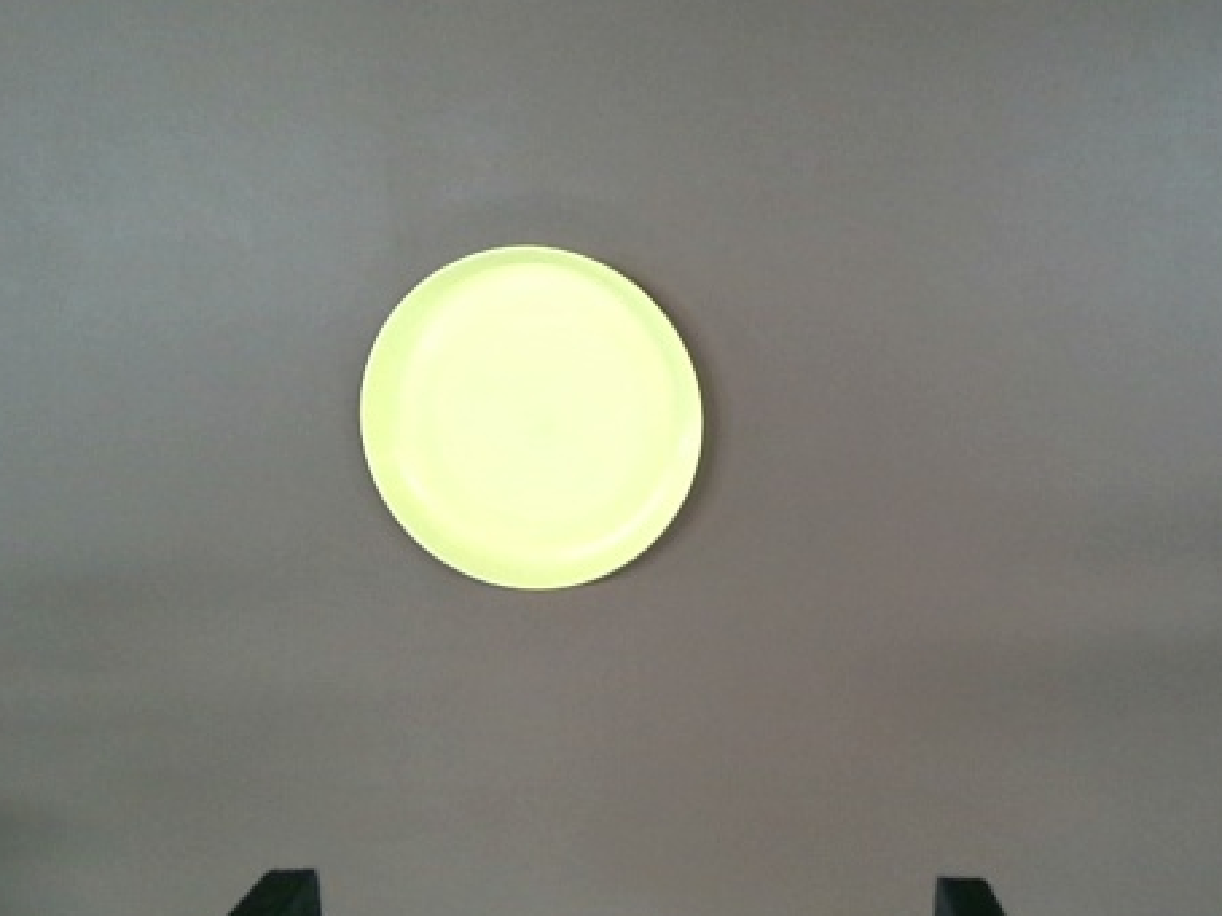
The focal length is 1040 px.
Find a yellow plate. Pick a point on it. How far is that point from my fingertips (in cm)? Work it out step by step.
Where the fingertips would meet: at (639, 903), depth ~ 16.4 cm
Yellow plate: at (530, 393), depth ~ 57.1 cm
Ahead = object depth - fingertip depth = 57.1 - 16.4 = 40.7 cm
Right of the fingertips ~ -8.6 cm
Down from the fingertips ~ -13.2 cm
Straight-line distance = sqrt(ahead**2 + right**2 + down**2) = sqrt(40.7**2 + (-8.6)**2 + (-13.2)**2) = 43.6 cm
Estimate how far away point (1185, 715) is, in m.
0.60
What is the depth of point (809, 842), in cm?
62.2
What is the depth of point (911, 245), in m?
0.56
